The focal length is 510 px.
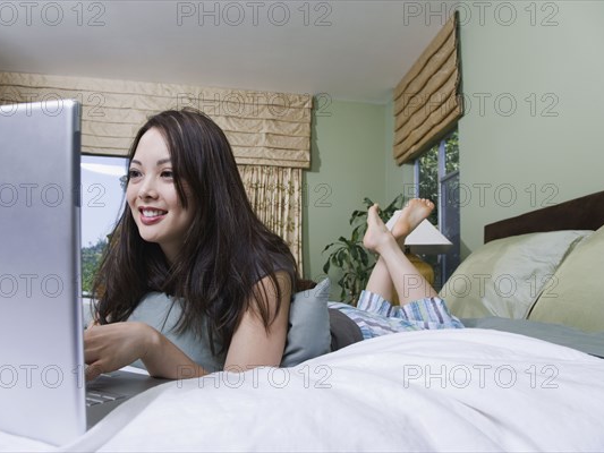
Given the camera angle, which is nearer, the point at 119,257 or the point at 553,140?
the point at 119,257

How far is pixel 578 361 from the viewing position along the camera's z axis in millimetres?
751

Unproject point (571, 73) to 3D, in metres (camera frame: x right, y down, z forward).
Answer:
(1.27, -0.73, 2.44)

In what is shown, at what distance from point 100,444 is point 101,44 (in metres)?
4.46

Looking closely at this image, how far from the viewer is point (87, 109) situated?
4838 millimetres

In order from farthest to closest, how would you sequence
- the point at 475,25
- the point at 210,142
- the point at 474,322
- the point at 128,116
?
the point at 128,116 → the point at 475,25 → the point at 474,322 → the point at 210,142

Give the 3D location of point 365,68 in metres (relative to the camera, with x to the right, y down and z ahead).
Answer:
(0.58, -1.45, 4.66)

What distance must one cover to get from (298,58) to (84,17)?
5.72ft

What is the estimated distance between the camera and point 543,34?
269 cm

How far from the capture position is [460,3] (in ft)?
11.9

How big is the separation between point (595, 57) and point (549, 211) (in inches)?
27.3

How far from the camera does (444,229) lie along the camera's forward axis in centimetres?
432

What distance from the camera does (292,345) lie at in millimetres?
910

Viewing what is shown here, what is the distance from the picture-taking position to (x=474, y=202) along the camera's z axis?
3.49m

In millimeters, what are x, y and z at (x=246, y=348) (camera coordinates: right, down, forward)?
(-90, 197, 820)

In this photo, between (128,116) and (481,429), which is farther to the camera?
(128,116)

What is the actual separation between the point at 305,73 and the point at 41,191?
462 cm

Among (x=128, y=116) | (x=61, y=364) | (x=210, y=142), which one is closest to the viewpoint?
(x=61, y=364)

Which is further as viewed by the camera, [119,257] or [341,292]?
[341,292]

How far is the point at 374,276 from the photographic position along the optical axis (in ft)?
6.32

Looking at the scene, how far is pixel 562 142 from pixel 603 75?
388 millimetres

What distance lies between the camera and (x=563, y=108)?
250 centimetres

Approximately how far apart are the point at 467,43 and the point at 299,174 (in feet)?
7.30
